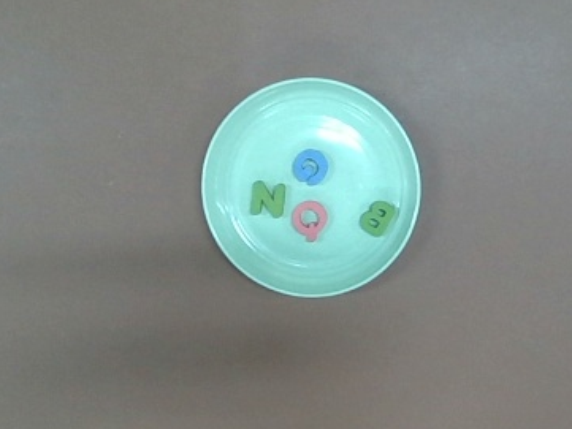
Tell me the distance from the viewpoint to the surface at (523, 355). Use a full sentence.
The distance between the camera and the surface at (523, 355) comes out to 0.577 meters.
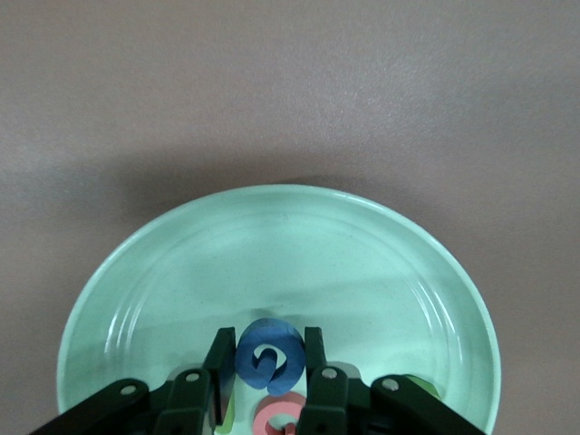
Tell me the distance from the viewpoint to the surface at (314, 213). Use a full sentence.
The distance between the camera and the surface at (314, 213) comes out to 0.156 meters.
